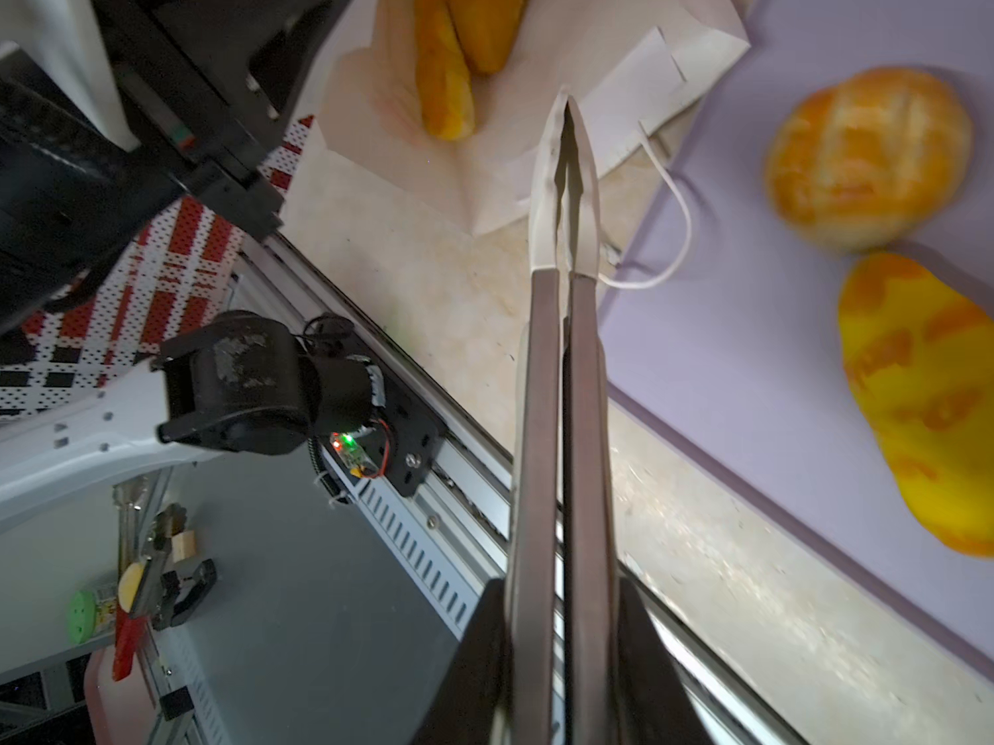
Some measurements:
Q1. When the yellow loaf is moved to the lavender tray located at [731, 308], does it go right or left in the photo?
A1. Left.

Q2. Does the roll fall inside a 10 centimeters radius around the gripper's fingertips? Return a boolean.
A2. False

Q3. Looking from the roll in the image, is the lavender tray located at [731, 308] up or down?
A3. Down.

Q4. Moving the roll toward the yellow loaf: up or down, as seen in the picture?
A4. Down.

